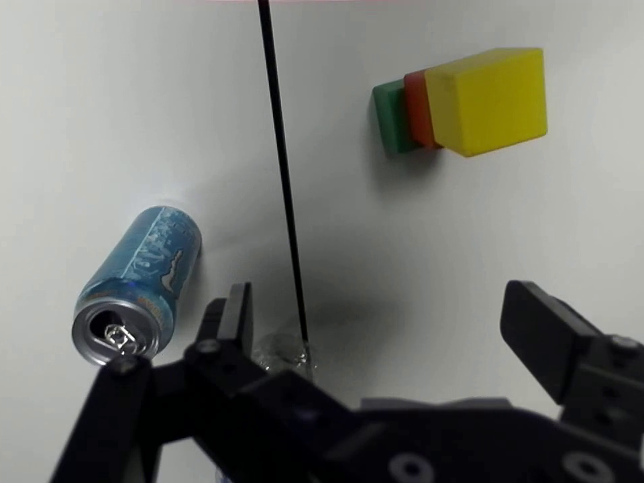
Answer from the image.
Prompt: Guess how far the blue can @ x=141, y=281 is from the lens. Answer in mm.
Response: The depth is 288 millimeters.

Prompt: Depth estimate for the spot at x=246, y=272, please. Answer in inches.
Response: The spot at x=246, y=272 sits about 17.9 inches away.

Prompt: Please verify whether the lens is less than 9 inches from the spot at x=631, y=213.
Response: no

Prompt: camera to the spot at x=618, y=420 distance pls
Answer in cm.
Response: Roughly 8.9 centimeters.

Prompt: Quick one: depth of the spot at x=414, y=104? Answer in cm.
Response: 34.2 centimeters.

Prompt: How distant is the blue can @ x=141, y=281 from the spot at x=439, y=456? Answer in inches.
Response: Estimated: 9.9 inches.

